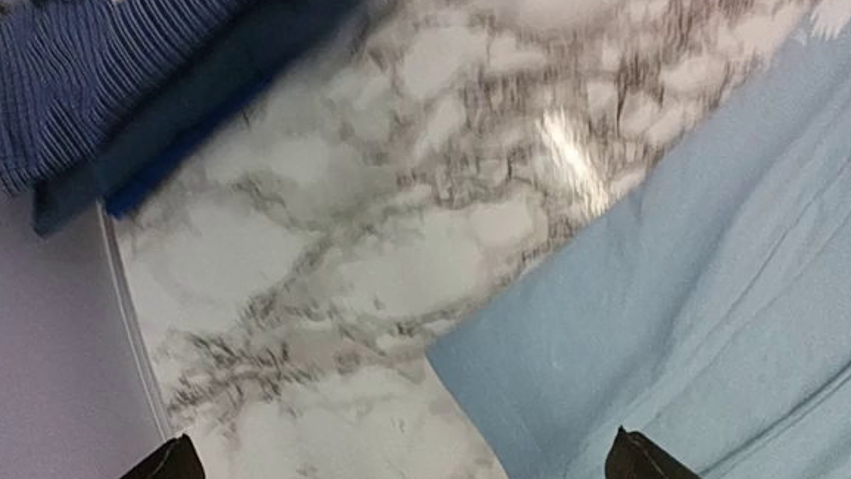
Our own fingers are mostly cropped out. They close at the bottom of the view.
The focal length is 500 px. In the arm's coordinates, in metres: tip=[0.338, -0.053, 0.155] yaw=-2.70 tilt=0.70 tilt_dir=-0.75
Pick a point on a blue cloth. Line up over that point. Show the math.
Blue cloth: pixel (692, 322)
Going straight down, the gripper lands at: (495, 380)
Gap right in the image ~ 0.099 m
Gap up in the image ~ 0.023 m
Image right, in the arm's axes = (cos(yaw), sin(yaw)) = (cos(-2.70), sin(-2.70)) = (-0.904, -0.427)
Image up, in the arm's axes = (-sin(yaw), cos(yaw)) = (0.427, -0.904)
Move = gap right * image right + gap up * image up = 0.099 * (-0.904, -0.427) + 0.023 * (0.427, -0.904) = (-0.080, -0.063) m
Target = tip + move = (0.338, -0.053) + (-0.080, -0.063) = (0.258, -0.116) m
Distance to move = sqrt((-0.080)**2 + (-0.063)**2) = 0.102 m
Lined up to begin with (within 0.02 m)? 0.102 >= 0.02, so no
